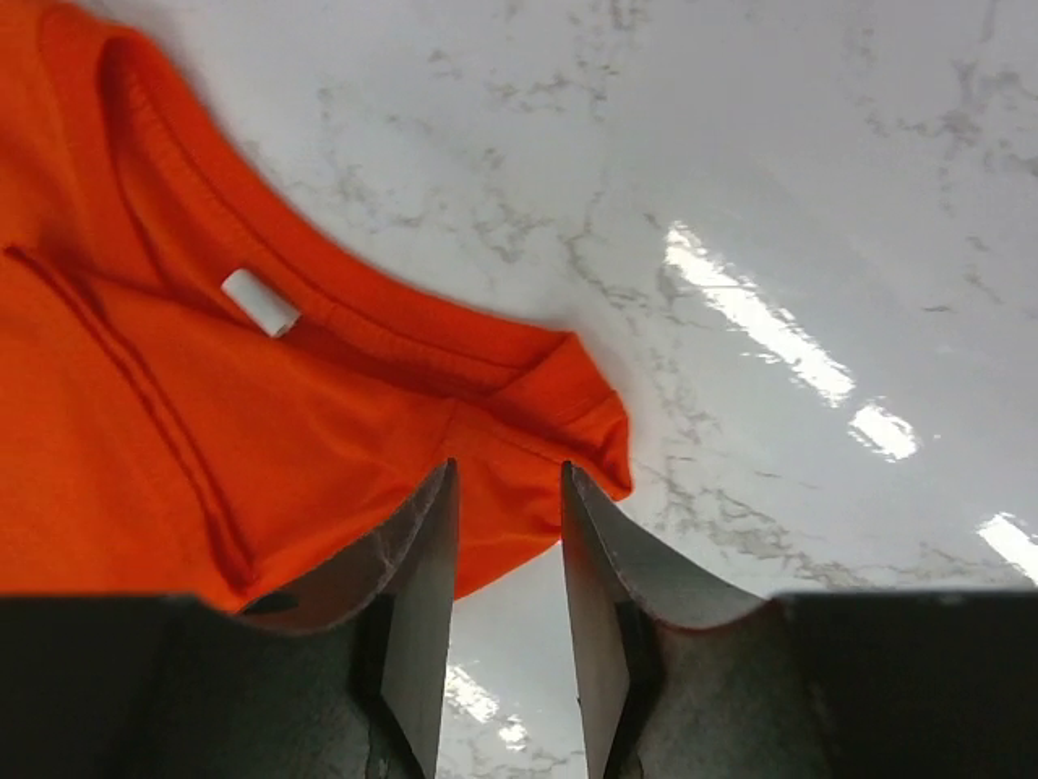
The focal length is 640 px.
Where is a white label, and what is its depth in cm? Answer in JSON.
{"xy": [261, 302], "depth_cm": 21.7}
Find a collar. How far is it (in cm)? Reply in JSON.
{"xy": [375, 333], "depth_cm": 21.9}
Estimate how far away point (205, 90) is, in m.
0.210
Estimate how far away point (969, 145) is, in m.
0.182
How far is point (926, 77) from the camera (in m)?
0.179
